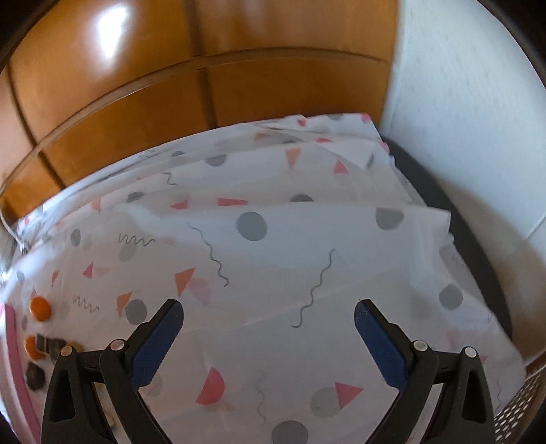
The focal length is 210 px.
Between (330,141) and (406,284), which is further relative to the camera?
(330,141)

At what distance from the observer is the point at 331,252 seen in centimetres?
20.1

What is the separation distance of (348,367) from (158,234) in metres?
0.261

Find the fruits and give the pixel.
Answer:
[40,308]

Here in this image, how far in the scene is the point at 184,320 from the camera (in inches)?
7.24

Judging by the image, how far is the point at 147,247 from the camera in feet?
0.770

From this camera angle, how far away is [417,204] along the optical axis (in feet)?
0.844

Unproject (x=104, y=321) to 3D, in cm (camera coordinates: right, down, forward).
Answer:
(-19.4, 9.8, 17.7)

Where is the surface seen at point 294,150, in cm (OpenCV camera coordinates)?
(3.6, -12.4, 27.7)

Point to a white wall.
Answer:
(477, 119)

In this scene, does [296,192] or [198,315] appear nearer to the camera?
[198,315]

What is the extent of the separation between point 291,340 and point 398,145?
0.435m

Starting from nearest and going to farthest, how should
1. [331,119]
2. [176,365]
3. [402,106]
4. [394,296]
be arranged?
[176,365] < [394,296] < [331,119] < [402,106]

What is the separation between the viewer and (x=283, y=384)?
5.81 inches

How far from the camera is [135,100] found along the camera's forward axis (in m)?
0.245

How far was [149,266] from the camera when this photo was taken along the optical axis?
219 millimetres

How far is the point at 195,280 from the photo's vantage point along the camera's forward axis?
8.19 inches

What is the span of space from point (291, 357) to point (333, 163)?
0.254 meters

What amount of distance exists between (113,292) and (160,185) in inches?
6.22
